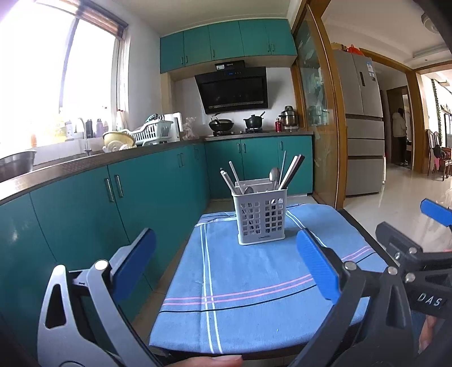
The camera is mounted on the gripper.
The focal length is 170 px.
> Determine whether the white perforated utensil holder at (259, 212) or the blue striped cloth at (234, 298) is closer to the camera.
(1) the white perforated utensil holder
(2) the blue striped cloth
2
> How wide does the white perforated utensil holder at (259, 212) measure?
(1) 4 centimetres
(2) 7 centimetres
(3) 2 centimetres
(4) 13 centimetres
4
